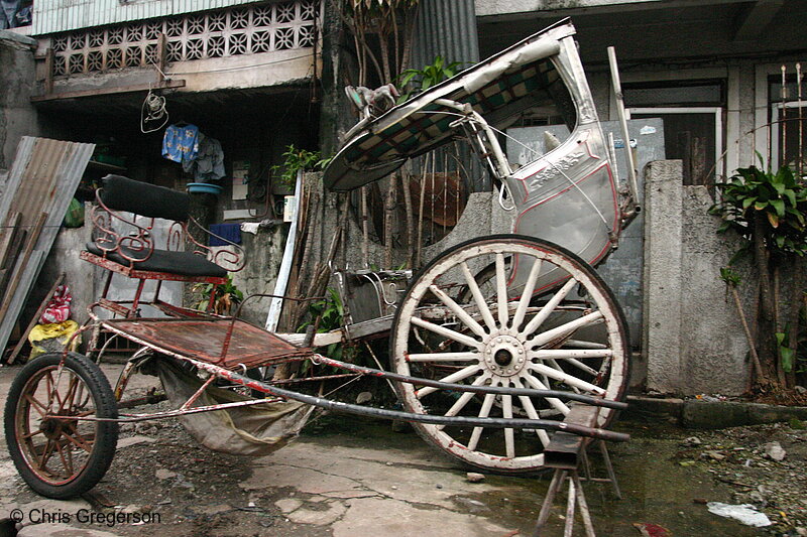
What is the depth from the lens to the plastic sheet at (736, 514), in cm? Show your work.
Edge pixels: (707, 503), (771, 524)
Physical size across the line of sight ≈ 33.6 cm
Apparent size = sqrt((771 - 707)^2 + (524 - 503)^2) = 67 px
Focal length ≈ 560 px
Depth = focal length * physical size / apparent size = 560 * 33.6 / 67 = 280.8 cm
